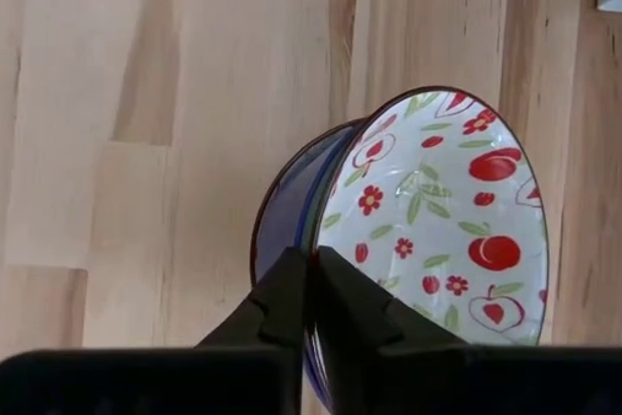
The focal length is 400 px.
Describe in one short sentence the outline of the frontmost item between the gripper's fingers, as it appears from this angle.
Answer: Its outline looks like a tall oval.
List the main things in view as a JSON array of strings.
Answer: ["white bowl with red fruit and flower print", "other bowls stacked behind it", "black gripper", "wooden surface"]
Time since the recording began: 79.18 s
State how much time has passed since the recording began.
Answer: 79.18 s
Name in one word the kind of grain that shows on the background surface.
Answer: Wood
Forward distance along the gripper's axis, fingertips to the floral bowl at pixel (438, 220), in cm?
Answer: around 4.5 cm
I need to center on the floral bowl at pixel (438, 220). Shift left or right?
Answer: right
